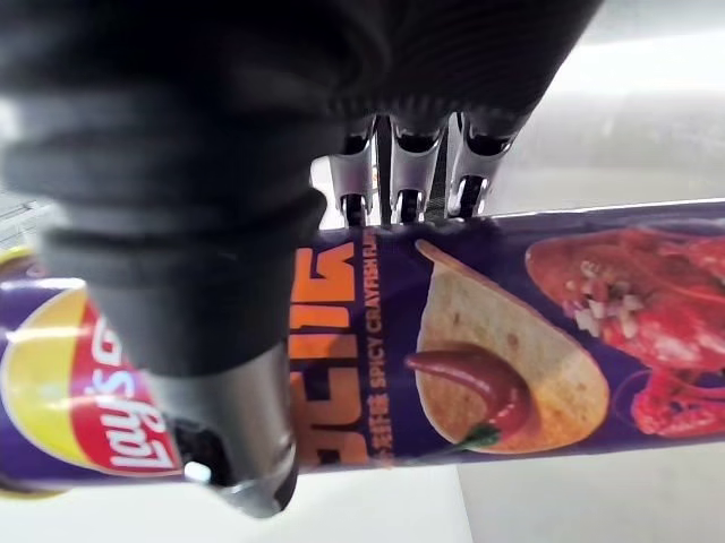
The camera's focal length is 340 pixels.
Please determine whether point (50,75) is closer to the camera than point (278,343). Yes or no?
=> Yes.
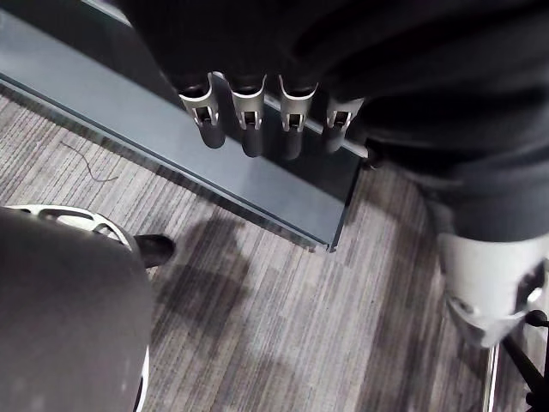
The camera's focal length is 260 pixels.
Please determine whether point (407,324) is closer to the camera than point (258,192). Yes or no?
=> No.
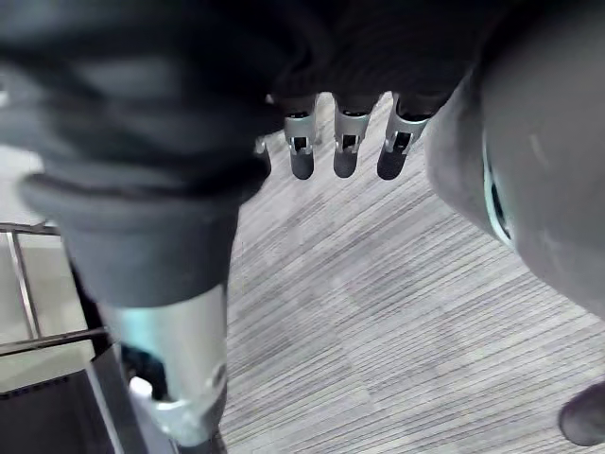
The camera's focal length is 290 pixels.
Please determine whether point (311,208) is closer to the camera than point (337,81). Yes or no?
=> No.
